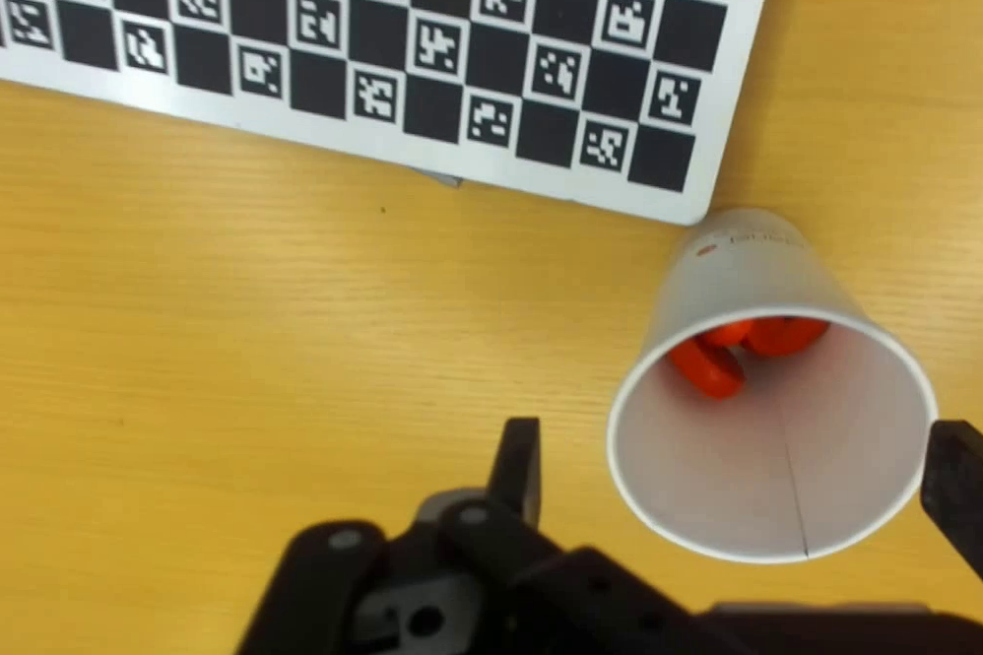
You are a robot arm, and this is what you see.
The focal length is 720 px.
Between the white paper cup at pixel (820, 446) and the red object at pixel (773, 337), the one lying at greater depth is the red object.
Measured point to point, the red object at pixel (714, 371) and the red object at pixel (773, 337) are 3.0 cm apart.
